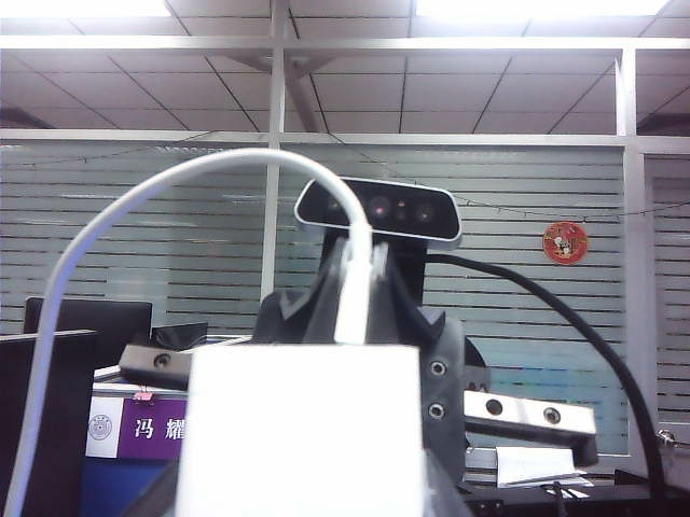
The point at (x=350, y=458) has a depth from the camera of 83 mm.
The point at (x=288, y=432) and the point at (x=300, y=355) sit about 13 mm from each other.
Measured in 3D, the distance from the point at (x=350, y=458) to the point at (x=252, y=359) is 24 mm.
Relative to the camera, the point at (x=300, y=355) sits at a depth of 87 mm.
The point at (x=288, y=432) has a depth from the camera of 83 mm.
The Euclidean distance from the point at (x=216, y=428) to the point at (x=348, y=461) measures 23 mm.
